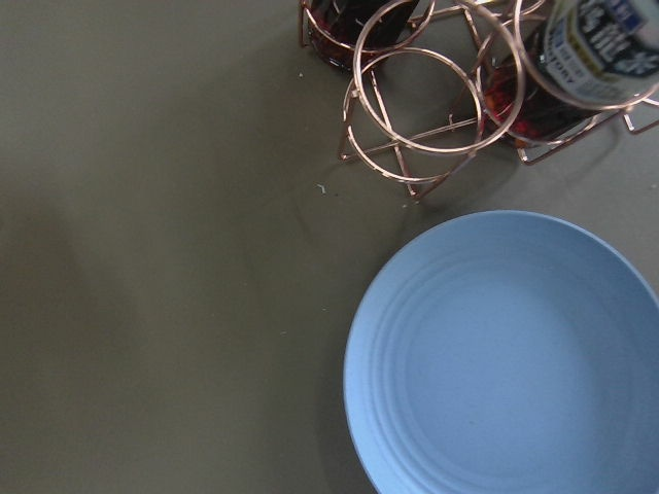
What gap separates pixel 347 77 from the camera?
352 millimetres

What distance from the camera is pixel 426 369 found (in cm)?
33.2

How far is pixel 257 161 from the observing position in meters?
0.340

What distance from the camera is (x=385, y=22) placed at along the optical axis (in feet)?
0.962

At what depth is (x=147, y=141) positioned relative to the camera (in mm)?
336

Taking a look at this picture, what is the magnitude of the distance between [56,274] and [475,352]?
29.2 cm

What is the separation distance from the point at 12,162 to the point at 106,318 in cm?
12.7

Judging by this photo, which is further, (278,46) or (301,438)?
(278,46)

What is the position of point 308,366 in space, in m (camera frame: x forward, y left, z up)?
(0.328, 0.015, -0.080)

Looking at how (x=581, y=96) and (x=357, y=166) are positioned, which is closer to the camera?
(x=581, y=96)

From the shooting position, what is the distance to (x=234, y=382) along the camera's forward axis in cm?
32.3

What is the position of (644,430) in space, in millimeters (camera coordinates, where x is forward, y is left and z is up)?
(321, -212, -122)

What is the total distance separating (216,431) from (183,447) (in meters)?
0.023

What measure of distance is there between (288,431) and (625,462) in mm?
227

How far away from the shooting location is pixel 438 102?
35.3 centimetres

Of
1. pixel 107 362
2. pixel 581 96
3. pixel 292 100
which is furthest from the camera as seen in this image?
pixel 292 100

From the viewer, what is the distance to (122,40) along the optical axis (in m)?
0.342

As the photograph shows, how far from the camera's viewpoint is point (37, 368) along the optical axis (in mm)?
314

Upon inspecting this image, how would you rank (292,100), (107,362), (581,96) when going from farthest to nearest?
(292,100), (107,362), (581,96)

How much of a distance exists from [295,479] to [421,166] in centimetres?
23.4

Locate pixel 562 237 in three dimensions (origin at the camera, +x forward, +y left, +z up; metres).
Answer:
(0.329, -0.160, 0.009)

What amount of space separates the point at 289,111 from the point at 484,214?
15.5 centimetres

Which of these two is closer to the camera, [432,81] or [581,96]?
[581,96]
